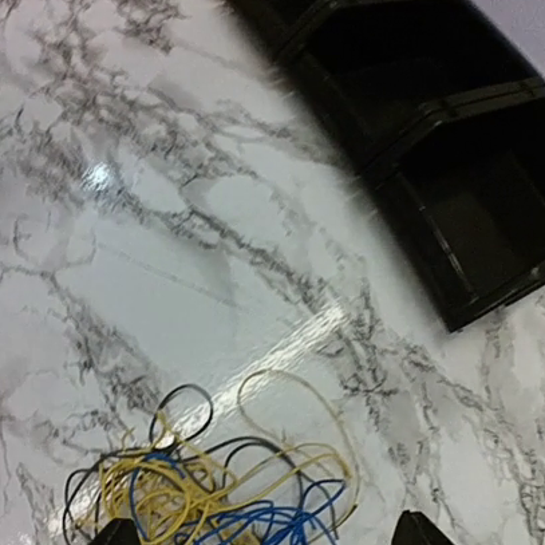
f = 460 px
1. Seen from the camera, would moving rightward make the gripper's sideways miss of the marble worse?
yes
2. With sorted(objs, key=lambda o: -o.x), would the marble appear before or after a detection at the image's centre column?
after
